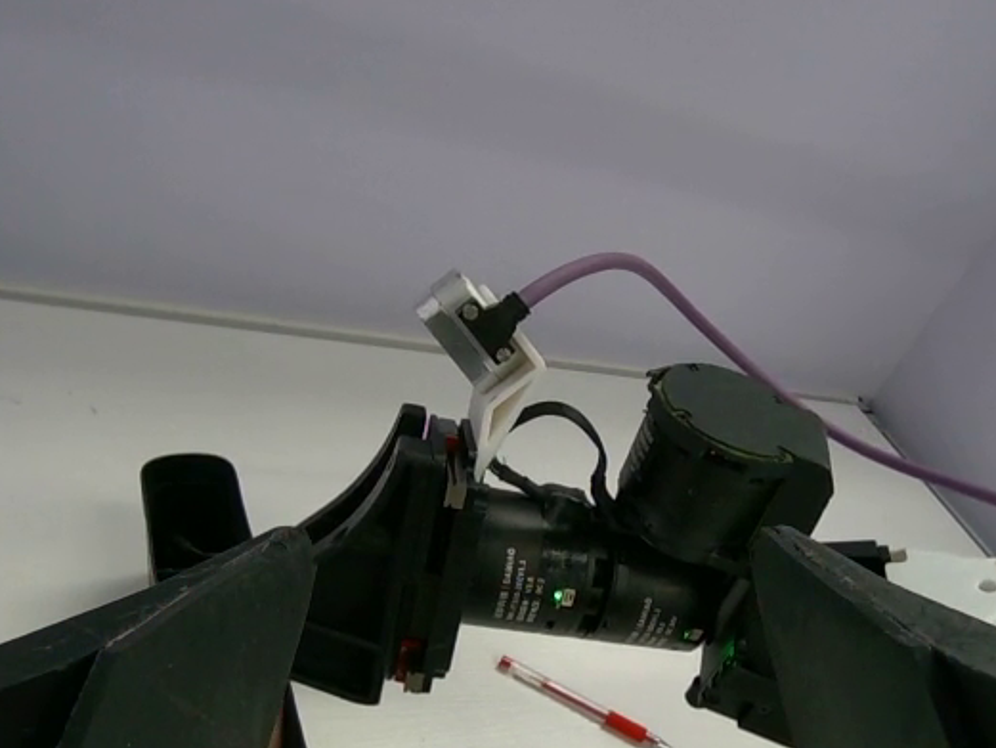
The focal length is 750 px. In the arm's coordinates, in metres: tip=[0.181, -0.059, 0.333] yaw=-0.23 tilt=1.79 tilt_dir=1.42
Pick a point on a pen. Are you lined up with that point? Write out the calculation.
Pen: at (580, 703)
Where the gripper would land if it went straight down: below the image
Offset right in the image ≈ 0.132 m
Offset up in the image ≈ 0.201 m
Image right, in the arm's axes = (cos(yaw), sin(yaw)) = (cos(-0.23), sin(-0.23)) = (0.974, -0.228)
Image up, in the arm's axes = (-sin(yaw), cos(yaw)) = (0.228, 0.974)
Move = offset right * image right + offset up * image up = 0.132 * (0.974, -0.228) + 0.201 * (0.228, 0.974) = (0.174, 0.166) m
Target = tip + move = (0.181, -0.059) + (0.174, 0.166) = (0.355, 0.107) m
Distance to move = sqrt(0.174^2 + 0.166^2) = 0.240 m
Lined up (within 0.02 m)? 0.240 >= 0.02, so no
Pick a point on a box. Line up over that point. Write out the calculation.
Box: at (194, 515)
Where the gripper would land if it went straight down: below the image
Offset right in the image ≈ -0.138 m
Offset up in the image ≈ 0.221 m
Image right, in the arm's axes = (cos(yaw), sin(yaw)) = (cos(-0.23), sin(-0.23)) = (0.974, -0.228)
Image up, in the arm's axes = (-sin(yaw), cos(yaw)) = (0.228, 0.974)
Move = offset right * image right + offset up * image up = -0.138 * (0.974, -0.228) + 0.221 * (0.228, 0.974) = (-0.084, 0.247) m
Target = tip + move = (0.181, -0.059) + (-0.084, 0.247) = (0.097, 0.188) m
Distance to move = sqrt((-0.084)^2 + 0.247^2) = 0.261 m
Lined up already (within 0.02 m)? 0.261 >= 0.02, so no
